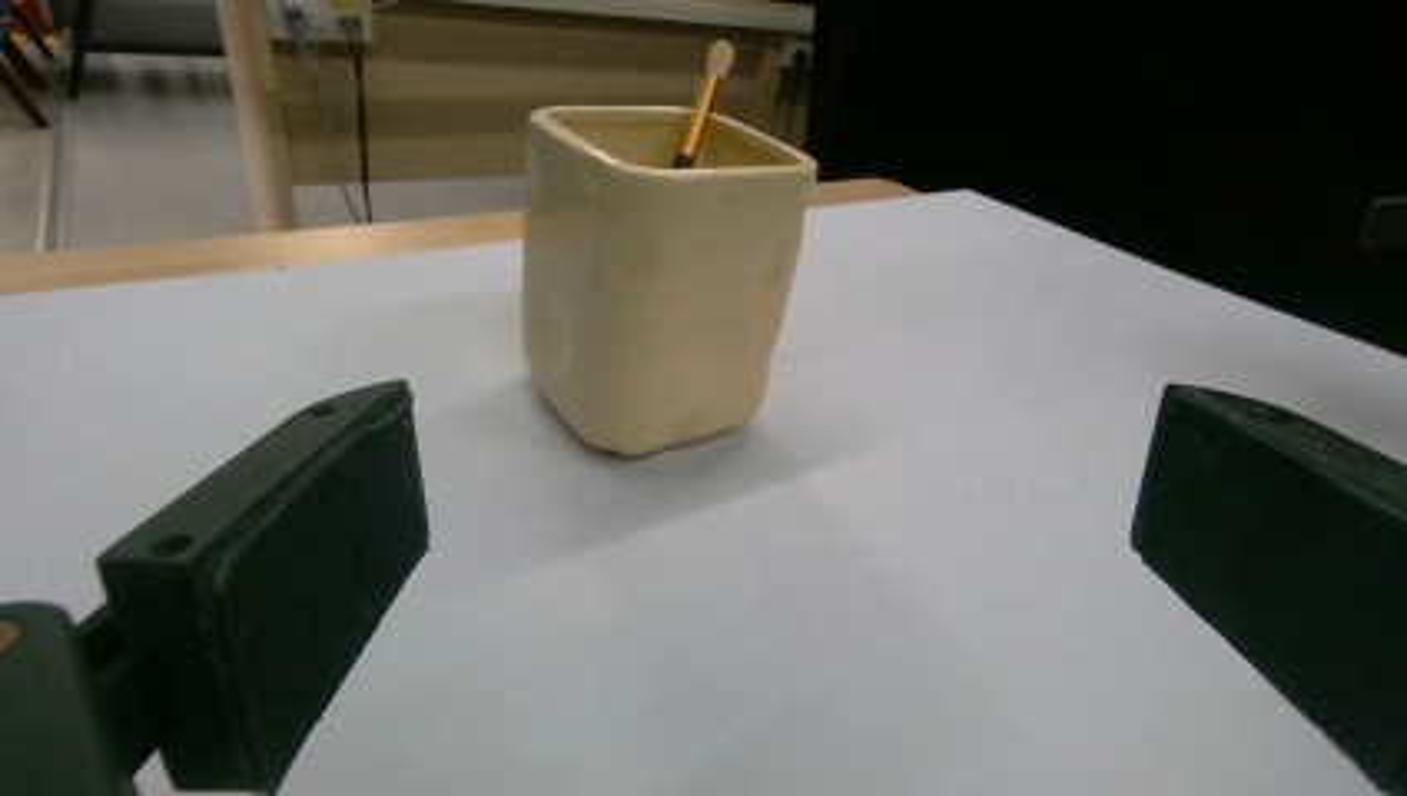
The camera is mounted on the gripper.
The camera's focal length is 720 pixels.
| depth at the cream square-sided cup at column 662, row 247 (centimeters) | 22.3 |
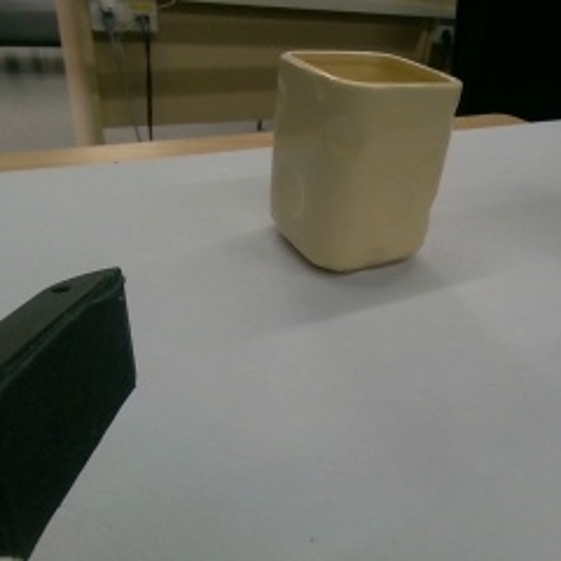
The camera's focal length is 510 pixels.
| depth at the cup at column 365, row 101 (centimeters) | 24.4 |
